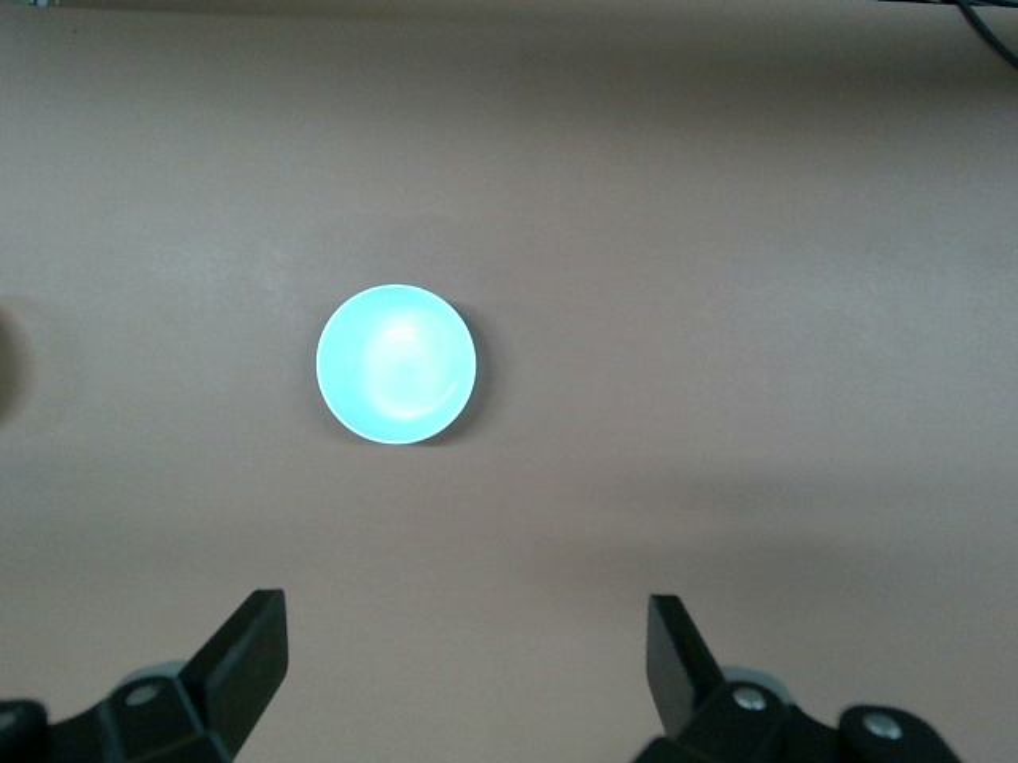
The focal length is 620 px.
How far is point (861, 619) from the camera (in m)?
0.50
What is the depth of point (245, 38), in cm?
49.7
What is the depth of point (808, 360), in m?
0.50
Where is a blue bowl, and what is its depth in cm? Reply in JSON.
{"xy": [395, 363], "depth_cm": 49.6}
